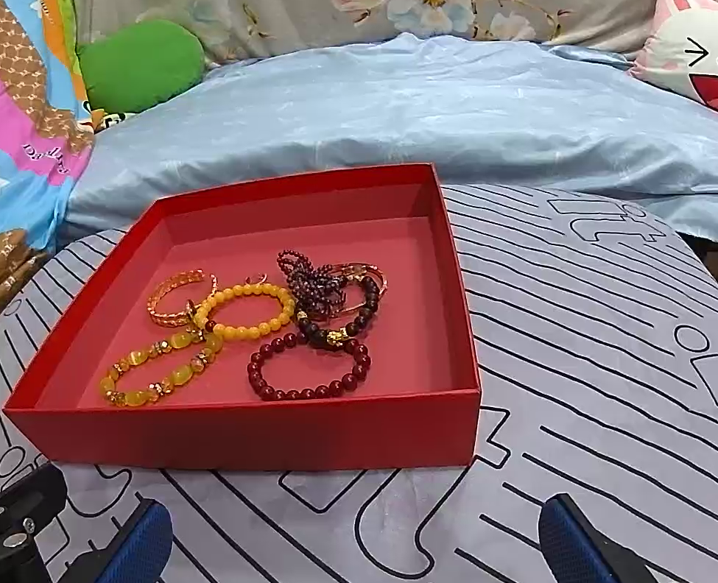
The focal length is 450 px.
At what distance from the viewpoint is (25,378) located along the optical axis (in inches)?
8.05

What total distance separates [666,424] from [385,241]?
0.767 ft

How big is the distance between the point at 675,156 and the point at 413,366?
1.515ft

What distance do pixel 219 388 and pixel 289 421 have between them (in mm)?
89

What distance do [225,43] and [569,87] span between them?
89.1 centimetres

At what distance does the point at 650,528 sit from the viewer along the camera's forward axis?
144mm

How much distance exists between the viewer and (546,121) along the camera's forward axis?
0.512 meters

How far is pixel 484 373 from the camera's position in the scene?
23.0 cm

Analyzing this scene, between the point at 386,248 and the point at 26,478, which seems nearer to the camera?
the point at 26,478

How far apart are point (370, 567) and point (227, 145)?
1.645 feet

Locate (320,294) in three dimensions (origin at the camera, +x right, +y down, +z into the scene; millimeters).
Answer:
(-23, 1, 277)

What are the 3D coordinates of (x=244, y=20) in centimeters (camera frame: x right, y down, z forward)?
(-29.8, -75.1, 105.8)

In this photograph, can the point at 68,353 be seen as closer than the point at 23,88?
Yes

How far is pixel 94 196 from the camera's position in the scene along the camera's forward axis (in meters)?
0.518

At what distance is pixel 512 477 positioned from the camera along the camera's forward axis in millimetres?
178

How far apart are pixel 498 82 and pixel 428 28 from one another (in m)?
0.519

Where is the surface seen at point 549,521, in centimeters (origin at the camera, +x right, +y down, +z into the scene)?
(4.7, 5.4, 9.4)

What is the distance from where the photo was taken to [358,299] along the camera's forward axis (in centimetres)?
29.3

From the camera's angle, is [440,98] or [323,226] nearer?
[323,226]

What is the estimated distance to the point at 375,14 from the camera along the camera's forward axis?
1.057m

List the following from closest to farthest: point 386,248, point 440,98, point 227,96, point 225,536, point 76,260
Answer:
point 225,536, point 386,248, point 76,260, point 440,98, point 227,96

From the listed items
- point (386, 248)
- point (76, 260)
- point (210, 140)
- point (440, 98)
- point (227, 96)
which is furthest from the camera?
point (227, 96)

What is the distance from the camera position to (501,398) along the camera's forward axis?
21.4 centimetres
